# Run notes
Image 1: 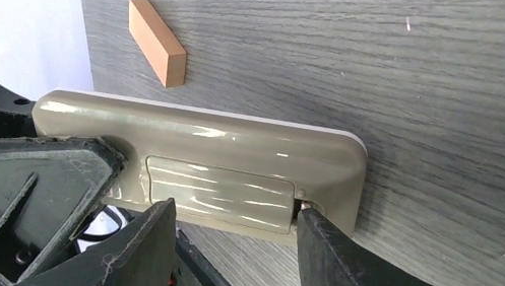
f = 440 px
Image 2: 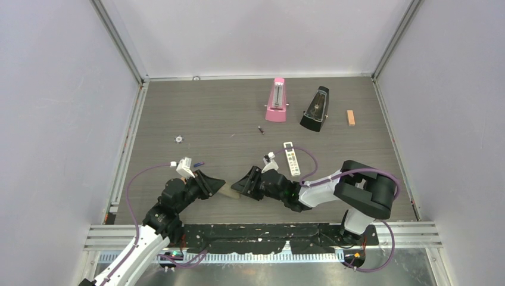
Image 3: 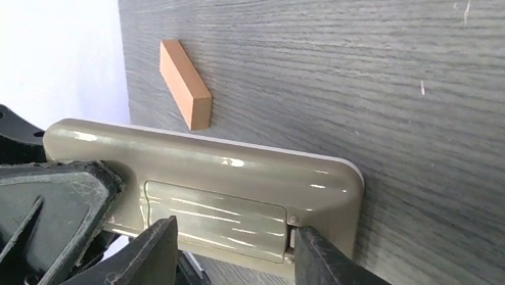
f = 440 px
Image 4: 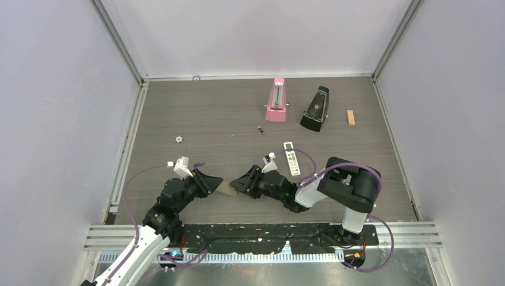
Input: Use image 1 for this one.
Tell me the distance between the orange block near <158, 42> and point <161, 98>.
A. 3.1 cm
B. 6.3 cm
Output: B
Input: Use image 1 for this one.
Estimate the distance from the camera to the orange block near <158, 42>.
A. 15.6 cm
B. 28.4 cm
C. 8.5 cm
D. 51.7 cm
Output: B
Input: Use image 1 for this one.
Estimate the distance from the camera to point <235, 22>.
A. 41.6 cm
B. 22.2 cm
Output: B
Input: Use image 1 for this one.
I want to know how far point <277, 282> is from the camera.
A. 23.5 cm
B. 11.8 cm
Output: A
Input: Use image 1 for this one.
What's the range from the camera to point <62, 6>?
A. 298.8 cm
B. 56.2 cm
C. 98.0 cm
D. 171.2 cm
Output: B
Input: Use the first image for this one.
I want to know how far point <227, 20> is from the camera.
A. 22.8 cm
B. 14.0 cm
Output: A
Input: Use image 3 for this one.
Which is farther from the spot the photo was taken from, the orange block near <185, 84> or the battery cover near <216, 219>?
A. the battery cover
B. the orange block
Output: B
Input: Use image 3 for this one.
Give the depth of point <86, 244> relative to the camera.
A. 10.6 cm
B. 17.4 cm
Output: B
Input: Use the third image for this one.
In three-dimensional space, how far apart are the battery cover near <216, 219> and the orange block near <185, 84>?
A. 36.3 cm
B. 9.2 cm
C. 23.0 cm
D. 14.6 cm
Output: D
